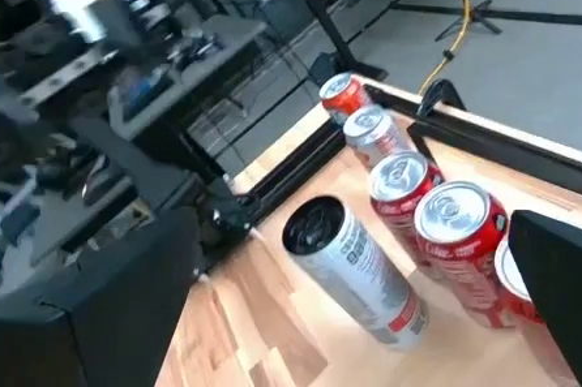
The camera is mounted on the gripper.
Question: Packing a shelf left to right in the order shown in the photo, does the black lid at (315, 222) go in after or before the red can at (405, 176)?
Answer: before

Question: If the photo were rotated 180 degrees, which side of the black lid would the red can at (405, 176) be on, left or right?
Answer: left

